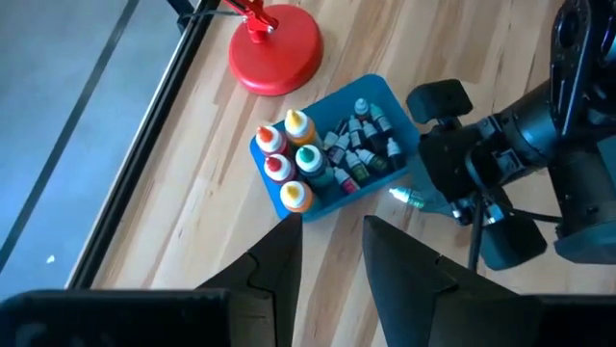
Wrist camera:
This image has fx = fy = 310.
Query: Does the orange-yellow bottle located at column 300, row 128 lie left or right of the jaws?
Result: Left
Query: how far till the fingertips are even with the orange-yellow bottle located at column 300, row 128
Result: 10 inches
